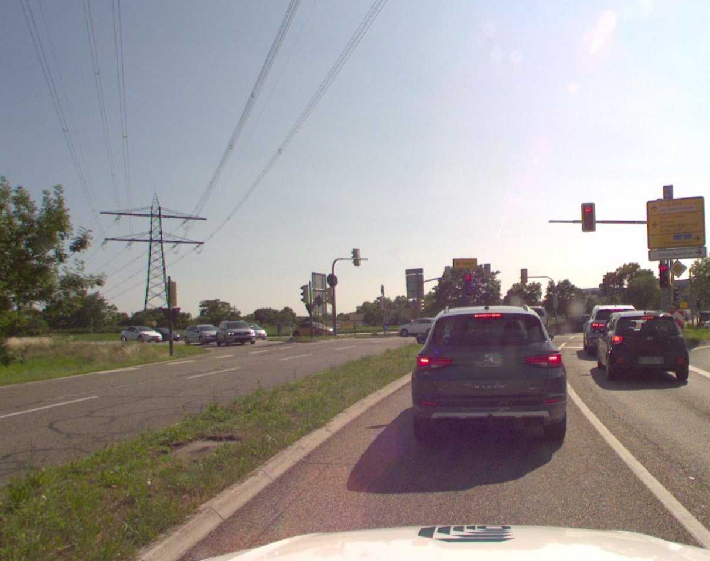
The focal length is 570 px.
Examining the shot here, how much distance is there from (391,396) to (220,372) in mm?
7561

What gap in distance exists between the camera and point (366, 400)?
9.41m

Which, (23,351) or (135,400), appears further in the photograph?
(23,351)

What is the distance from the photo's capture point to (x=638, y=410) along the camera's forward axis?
776 cm

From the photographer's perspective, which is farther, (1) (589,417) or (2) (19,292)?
(2) (19,292)

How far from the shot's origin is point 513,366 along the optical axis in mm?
5859

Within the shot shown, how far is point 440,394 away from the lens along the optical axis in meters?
6.09

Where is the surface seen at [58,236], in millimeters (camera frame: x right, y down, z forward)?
(-7871, -1122, 17493)

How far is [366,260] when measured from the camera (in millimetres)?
44438

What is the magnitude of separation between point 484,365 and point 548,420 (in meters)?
0.91

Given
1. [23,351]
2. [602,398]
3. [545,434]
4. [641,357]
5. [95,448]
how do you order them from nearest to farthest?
[545,434]
[95,448]
[602,398]
[641,357]
[23,351]

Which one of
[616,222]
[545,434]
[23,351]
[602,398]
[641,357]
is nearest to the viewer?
[545,434]

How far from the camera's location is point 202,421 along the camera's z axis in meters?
7.60

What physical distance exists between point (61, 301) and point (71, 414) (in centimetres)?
993

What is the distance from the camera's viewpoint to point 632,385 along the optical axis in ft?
34.0

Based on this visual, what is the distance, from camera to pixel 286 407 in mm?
8392

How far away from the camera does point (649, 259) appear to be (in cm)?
2446

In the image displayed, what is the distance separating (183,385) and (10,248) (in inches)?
307

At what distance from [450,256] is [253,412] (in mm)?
21428

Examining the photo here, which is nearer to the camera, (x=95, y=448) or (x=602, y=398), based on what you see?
(x=95, y=448)

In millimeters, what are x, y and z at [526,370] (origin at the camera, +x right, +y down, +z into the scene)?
(1855, 944, 5797)

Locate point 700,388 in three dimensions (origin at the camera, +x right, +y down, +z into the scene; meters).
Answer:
(6.47, 1.98, 9.53)

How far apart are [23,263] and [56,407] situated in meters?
9.52
